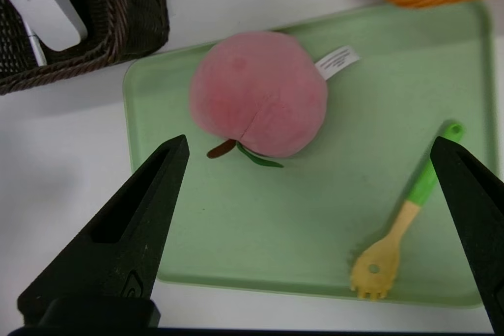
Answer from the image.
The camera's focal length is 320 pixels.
* **width across the pink plush peach:** 0.11 m.
* **range to the green handle:** 0.27 m.
* **the pink plush peach z distance from camera:** 0.24 m.
